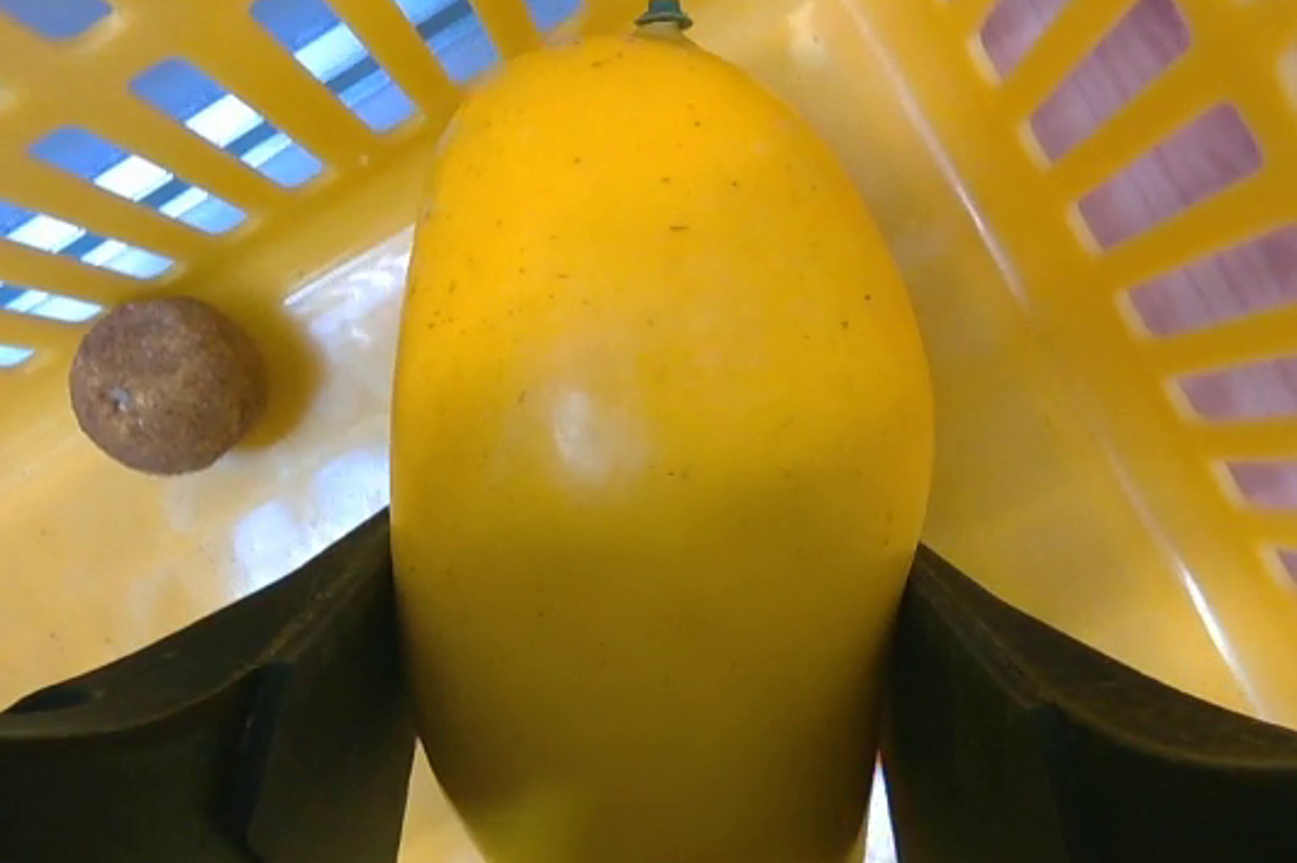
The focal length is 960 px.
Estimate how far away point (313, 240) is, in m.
0.15
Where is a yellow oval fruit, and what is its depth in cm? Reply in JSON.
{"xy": [657, 437], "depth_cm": 9.2}
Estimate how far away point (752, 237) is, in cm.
9.7
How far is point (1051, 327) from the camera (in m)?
0.15
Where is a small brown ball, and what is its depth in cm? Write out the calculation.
Location: (167, 383)
Edge pixels: (99, 316), (230, 447)
Size in the image = √((230 - 99)² + (447 - 316)²) = 185 px
True size ≈ 2.7 cm
Distance = focal length × true size / size in the image = 960 × 2.7 / 185 = 14.0 cm
